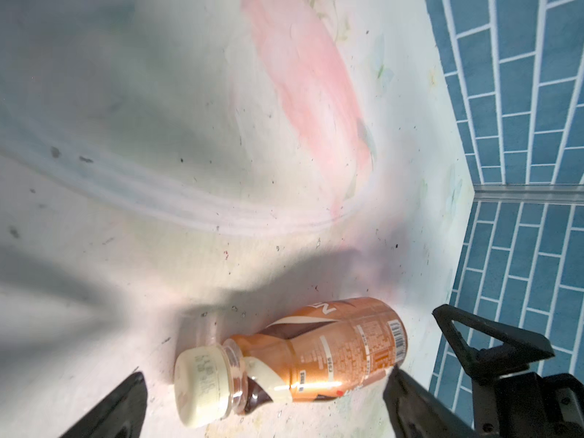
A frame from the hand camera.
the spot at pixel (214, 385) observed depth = 103 mm.
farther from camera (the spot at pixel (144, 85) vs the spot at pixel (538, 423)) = The spot at pixel (538, 423).
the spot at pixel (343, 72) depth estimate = 211 mm.
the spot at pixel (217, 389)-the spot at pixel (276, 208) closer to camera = The spot at pixel (217, 389).
